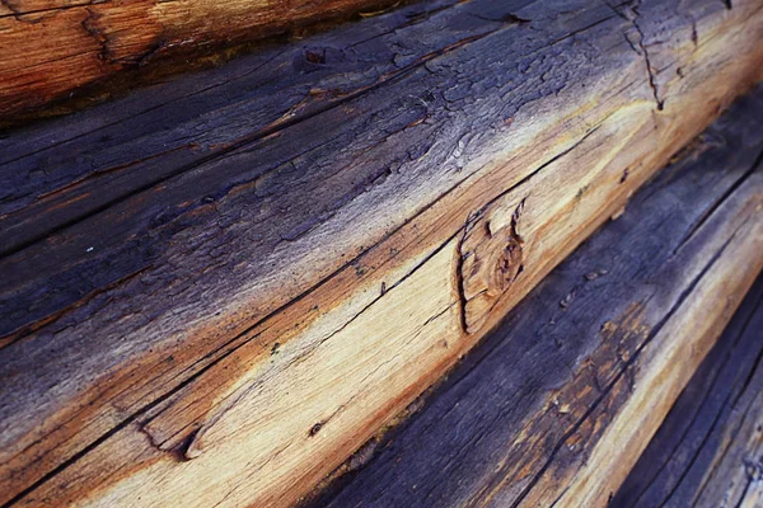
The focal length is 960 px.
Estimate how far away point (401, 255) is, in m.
0.512
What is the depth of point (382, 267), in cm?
50.3
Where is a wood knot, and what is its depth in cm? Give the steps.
Location: (487, 263)
Opposite edges: (469, 333), (501, 208)
Apparent size = sqrt((501 - 469)^2 + (333 - 208)^2) = 129 px
Real size: about 7.5 cm
Depth = focal length * real size / apparent size = 960 * 7.5 / 129 = 55.8 cm
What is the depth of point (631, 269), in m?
0.679
